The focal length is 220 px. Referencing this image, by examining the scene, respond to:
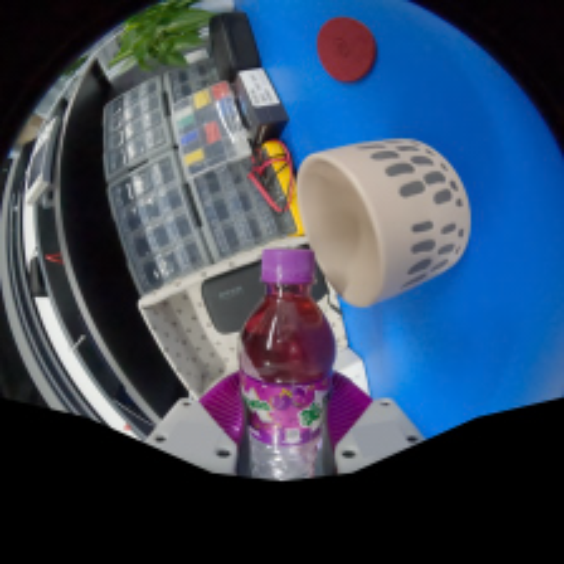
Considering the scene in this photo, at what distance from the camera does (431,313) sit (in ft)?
0.568

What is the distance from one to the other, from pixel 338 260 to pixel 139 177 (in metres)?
0.450

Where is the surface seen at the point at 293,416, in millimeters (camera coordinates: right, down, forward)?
(5, 70, 99)

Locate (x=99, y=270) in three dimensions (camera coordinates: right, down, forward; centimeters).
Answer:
(-38.3, -2.2, 33.7)

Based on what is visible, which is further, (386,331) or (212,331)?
(212,331)

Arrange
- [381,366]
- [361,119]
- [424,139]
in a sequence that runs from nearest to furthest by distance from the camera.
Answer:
[424,139] → [361,119] → [381,366]

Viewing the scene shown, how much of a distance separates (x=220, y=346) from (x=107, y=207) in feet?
1.612

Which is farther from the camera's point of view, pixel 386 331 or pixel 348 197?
pixel 386 331

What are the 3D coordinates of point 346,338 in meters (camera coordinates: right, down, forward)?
(0.133, 0.121, 0.439)

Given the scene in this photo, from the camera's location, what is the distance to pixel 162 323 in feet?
1.227

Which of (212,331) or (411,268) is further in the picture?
(212,331)

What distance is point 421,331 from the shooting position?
0.643ft

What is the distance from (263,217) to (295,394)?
0.390m

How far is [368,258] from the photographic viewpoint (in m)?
0.099

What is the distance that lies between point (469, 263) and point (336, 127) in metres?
0.190

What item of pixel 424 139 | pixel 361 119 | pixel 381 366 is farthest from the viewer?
pixel 381 366

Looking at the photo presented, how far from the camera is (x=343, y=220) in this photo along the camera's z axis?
11.3 cm

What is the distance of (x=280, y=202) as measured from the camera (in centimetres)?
36.9

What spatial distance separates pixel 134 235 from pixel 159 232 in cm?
6.1

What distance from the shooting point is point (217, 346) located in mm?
454

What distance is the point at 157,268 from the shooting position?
1.326 ft

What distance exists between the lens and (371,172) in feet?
0.263

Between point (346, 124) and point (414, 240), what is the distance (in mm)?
169
